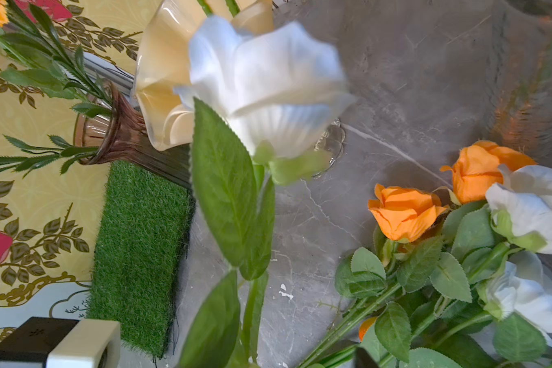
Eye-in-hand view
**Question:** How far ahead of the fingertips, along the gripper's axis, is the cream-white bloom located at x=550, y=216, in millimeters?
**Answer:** 104

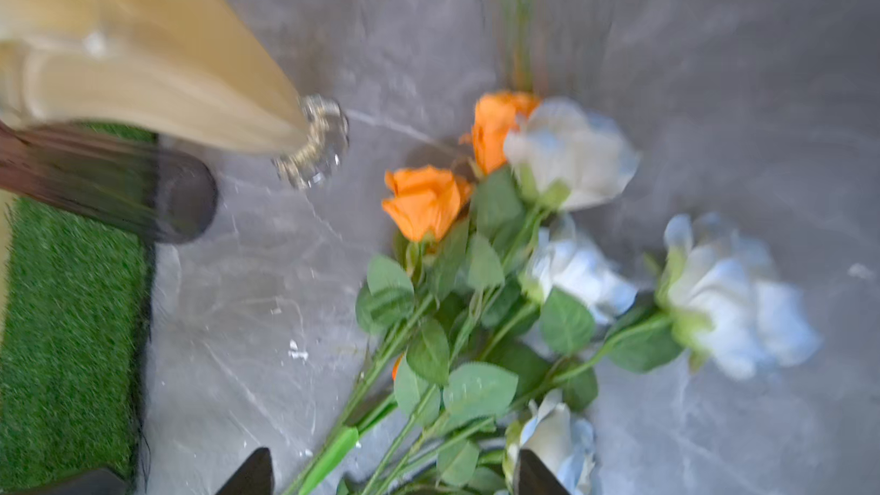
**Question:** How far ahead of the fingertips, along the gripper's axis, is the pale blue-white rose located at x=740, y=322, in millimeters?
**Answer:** 100

